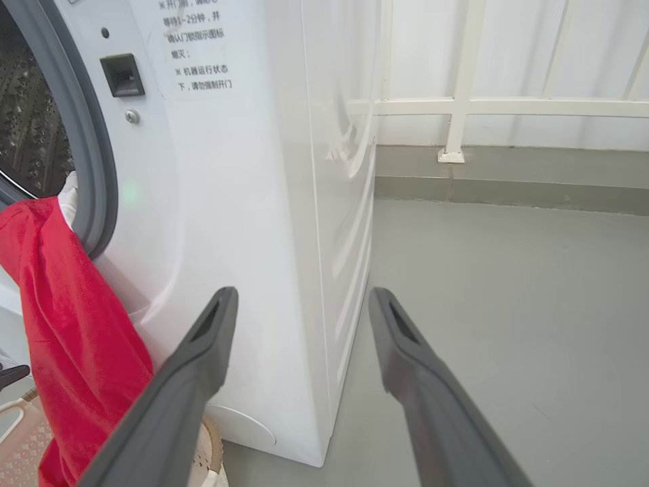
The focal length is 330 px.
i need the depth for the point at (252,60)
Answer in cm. The point at (252,60) has a depth from the camera of 15.8cm.
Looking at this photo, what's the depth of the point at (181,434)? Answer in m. From the viewpoint of this photo, the point at (181,434) is 0.061m away.
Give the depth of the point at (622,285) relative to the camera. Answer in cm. The distance from the camera to the point at (622,285) is 70.4cm.
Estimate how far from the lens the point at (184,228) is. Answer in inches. Relative to the camera, the point at (184,228) sits at a depth of 9.0in.
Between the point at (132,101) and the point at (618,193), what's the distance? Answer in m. The real-world distance between the point at (132,101) and the point at (618,193) is approximately 1.143m.
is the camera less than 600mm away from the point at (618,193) Nope.
